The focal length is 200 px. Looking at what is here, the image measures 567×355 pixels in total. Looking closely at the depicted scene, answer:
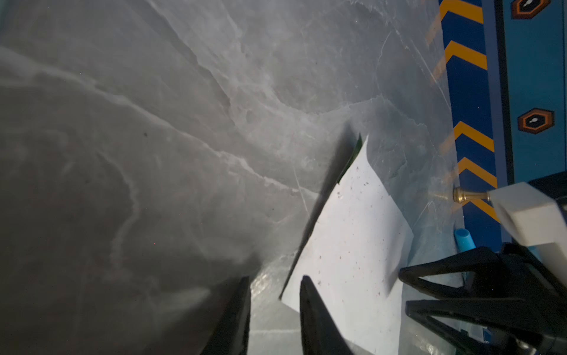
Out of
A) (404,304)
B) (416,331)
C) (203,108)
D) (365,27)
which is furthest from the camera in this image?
(416,331)

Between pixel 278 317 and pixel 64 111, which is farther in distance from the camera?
pixel 278 317

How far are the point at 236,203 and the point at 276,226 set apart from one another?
0.028 meters

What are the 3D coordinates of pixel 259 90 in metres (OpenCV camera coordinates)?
(-0.009, -0.042, 0.107)

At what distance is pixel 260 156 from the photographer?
0.105 m

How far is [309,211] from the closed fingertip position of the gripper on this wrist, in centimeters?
4.8

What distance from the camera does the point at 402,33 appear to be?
9.60 inches

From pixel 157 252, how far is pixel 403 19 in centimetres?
33.8

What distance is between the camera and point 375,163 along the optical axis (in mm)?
186

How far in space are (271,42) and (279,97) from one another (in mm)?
29

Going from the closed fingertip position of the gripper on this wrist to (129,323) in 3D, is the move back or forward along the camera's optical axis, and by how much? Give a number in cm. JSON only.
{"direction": "back", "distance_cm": 2.7}

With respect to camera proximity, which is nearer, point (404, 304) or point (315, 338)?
point (315, 338)

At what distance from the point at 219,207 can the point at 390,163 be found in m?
0.190

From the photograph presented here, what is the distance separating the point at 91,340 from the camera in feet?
0.205

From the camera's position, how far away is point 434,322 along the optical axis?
174mm

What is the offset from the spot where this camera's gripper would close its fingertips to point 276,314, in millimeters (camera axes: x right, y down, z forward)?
(0, 21, 13)

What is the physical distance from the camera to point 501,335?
153mm

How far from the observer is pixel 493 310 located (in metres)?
0.148

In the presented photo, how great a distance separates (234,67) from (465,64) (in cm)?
56.3

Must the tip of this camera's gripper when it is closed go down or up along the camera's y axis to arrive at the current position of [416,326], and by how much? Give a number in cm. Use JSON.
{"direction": "down", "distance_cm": 12.4}

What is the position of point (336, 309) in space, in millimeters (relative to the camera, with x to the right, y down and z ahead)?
(42, 90, 142)

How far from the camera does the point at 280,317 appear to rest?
110 millimetres

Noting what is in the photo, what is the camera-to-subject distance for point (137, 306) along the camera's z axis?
0.230 ft

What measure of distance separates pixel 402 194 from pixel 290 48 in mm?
193

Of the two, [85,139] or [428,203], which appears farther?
[428,203]

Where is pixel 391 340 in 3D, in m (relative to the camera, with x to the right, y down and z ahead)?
(0.114, 0.156, 0.198)

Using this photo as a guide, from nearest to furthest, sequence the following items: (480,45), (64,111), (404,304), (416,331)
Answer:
(64,111) < (404,304) < (416,331) < (480,45)
